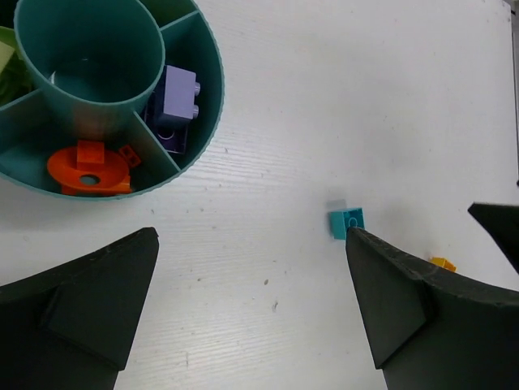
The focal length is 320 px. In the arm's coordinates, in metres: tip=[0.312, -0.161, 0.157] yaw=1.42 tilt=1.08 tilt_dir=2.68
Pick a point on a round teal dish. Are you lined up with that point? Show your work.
Round teal dish: at (212, 122)
Going straight down, the gripper lands at: (172, 234)
Gap right in the picture ≈ 0.001 m
Gap up in the picture ≈ 0.072 m
Picture right, in the arm's axes = (cos(yaw), sin(yaw)) = (cos(1.42), sin(1.42)) = (0.150, 0.989)
Picture up, in the arm's axes = (-sin(yaw), cos(yaw)) = (-0.989, 0.150)
Move = gap right × picture right + gap up × picture up = 0.001 × (0.150, 0.989) + 0.072 × (-0.989, 0.150) = (-0.071, 0.012) m
Target = tip + move = (0.312, -0.161) + (-0.071, 0.012) = (0.241, -0.149) m
Distance to move = √((-0.071)² + 0.012²) = 0.072 m
Lined up (within 0.02 m)? 0.072 ≥ 0.02, so no
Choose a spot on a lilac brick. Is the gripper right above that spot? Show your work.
Lilac brick: at (177, 97)
Going straight down, the gripper lands at: (172, 234)
Gap right in the picture ≈ -0.020 m
Gap up in the picture ≈ 0.088 m
Picture right, in the arm's axes = (cos(yaw), sin(yaw)) = (cos(1.42), sin(1.42)) = (0.150, 0.989)
Picture up, in the arm's axes = (-sin(yaw), cos(yaw)) = (-0.989, 0.150)
Move = gap right × picture right + gap up × picture up = -0.020 × (0.150, 0.989) + 0.088 × (-0.989, 0.150) = (-0.090, -0.007) m
Target = tip + move = (0.312, -0.161) + (-0.090, -0.007) = (0.222, -0.168) m
Distance to move = √((-0.090)² + (-0.007)²) = 0.090 m
Lined up (within 0.02 m)? 0.090 ≥ 0.02, so no
